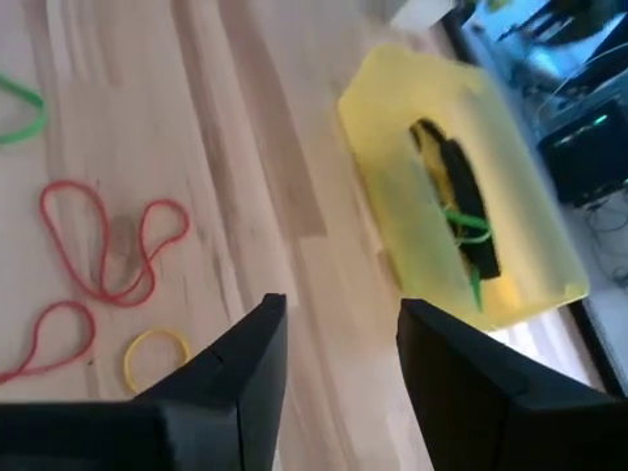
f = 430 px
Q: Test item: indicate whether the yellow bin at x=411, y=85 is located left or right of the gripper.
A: Right
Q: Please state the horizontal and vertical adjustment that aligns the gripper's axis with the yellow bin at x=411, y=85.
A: 9.1 cm to the right, 4.8 cm up
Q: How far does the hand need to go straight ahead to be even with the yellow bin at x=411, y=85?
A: ~36.0 cm
